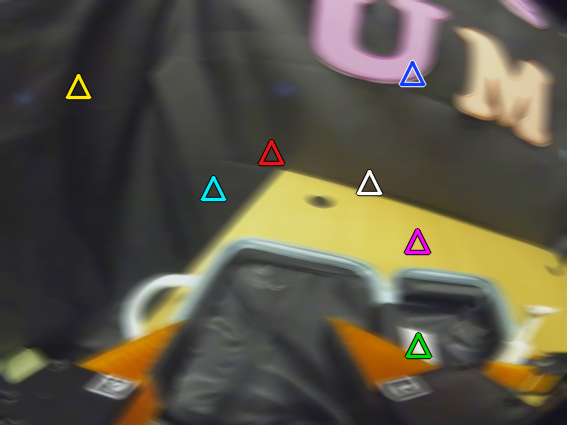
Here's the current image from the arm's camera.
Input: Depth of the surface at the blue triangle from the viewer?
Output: Roughly 448 mm.
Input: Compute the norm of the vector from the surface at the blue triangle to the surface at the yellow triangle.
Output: Roughly 726 mm.
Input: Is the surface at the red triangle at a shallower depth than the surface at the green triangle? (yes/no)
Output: No.
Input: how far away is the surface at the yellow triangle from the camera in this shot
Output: Roughly 346 mm.
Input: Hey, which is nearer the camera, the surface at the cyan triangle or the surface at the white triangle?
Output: The surface at the white triangle.
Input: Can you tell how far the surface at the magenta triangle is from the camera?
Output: Roughly 518 mm.
